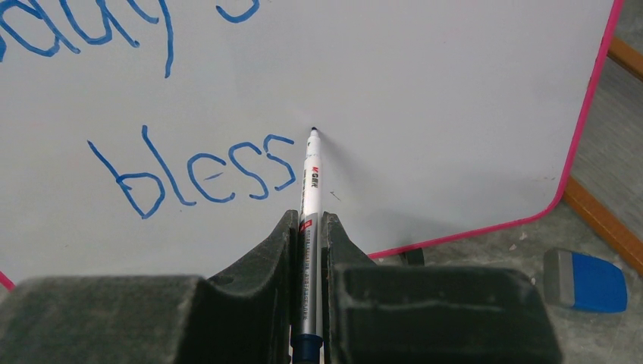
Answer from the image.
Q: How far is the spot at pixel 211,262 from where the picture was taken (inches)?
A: Approx. 9in
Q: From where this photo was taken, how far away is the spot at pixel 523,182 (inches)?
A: Approx. 9in
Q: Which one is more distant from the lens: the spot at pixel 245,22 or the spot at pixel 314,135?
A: The spot at pixel 314,135
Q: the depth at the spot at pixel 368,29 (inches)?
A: Approx. 7in
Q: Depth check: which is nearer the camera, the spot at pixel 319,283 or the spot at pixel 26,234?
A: The spot at pixel 319,283
